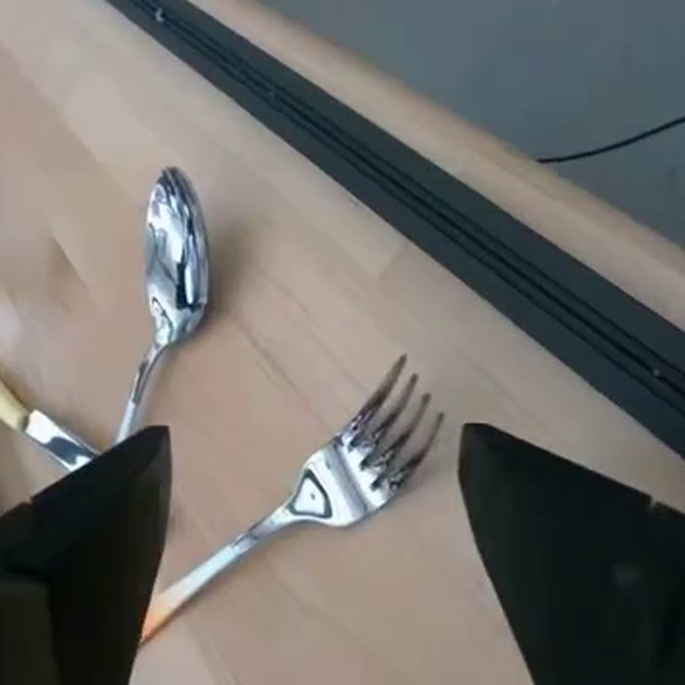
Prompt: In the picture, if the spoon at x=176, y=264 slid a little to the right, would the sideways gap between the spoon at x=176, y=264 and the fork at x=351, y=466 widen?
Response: No

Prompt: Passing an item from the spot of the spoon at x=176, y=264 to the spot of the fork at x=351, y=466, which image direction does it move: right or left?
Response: Right

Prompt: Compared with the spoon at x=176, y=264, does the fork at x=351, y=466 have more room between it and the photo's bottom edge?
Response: No

